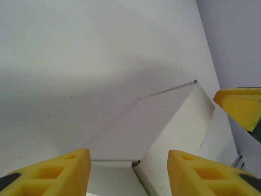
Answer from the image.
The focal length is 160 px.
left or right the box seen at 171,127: right
